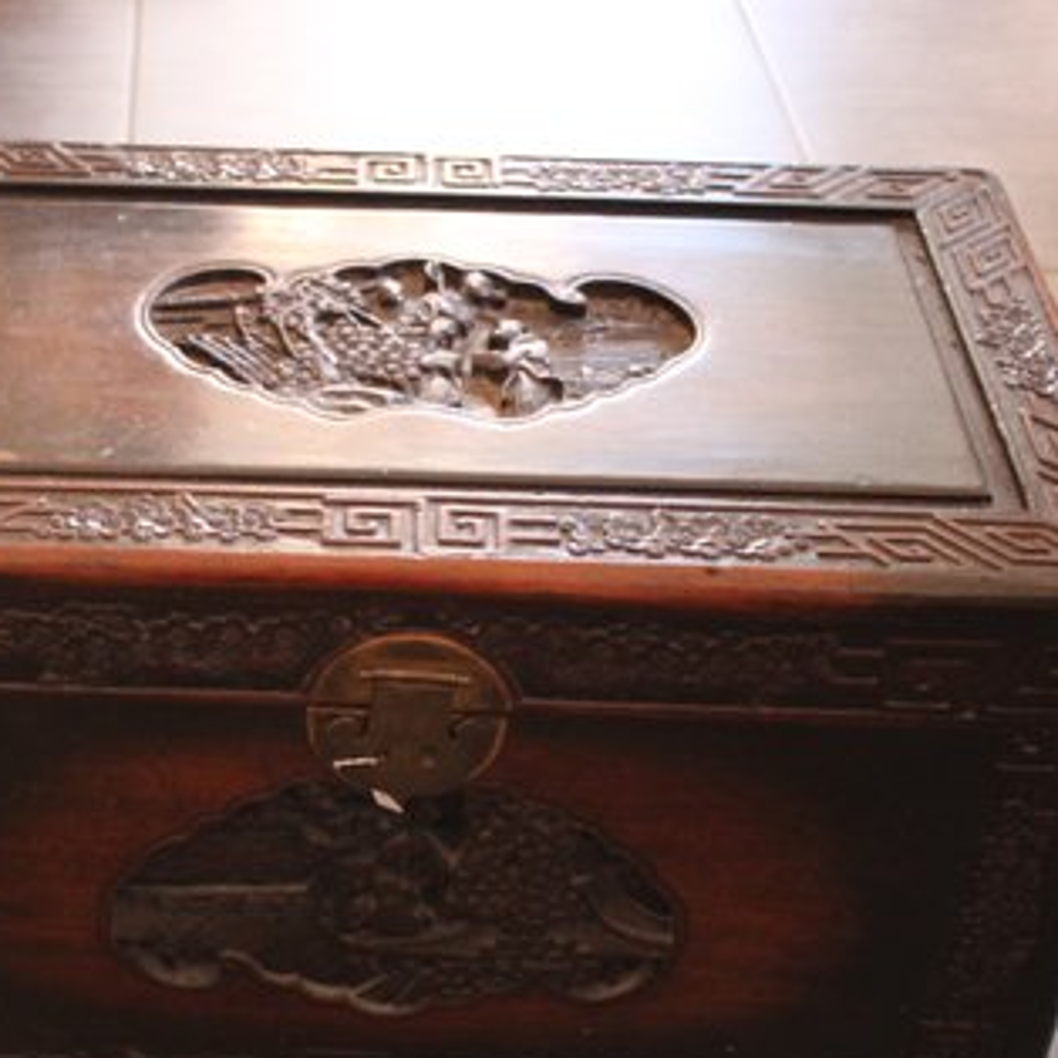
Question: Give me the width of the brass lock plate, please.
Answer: I'd estimate 0.11 m.

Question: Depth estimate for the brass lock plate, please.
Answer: Close to 1.82 m.

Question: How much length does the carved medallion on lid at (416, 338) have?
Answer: I'd put the carved medallion on lid at (416, 338) at 0.32 m.

